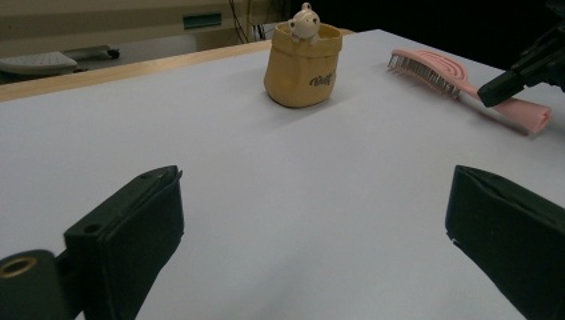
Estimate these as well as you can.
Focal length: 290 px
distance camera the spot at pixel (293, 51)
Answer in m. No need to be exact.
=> Somewhere near 0.29 m.
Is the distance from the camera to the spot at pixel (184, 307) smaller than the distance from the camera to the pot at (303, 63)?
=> yes
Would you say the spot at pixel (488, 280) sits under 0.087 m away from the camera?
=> no
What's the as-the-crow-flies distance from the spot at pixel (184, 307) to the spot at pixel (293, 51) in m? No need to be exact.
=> It's about 0.24 m.
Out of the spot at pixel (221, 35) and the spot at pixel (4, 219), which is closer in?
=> That would be the spot at pixel (4, 219).
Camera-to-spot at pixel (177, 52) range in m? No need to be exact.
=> About 2.05 m.
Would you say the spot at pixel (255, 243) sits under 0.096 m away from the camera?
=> no
